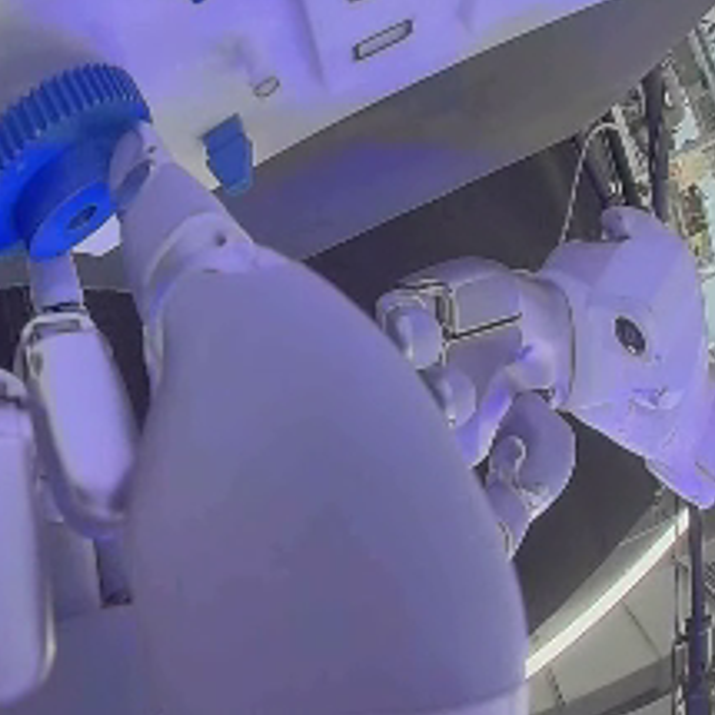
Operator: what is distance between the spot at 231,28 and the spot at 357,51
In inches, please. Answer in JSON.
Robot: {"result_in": 2}
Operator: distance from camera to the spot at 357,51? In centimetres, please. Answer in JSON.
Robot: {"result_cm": 17}
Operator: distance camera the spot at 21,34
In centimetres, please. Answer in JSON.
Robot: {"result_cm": 8}
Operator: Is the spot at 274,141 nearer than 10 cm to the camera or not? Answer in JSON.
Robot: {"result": false}
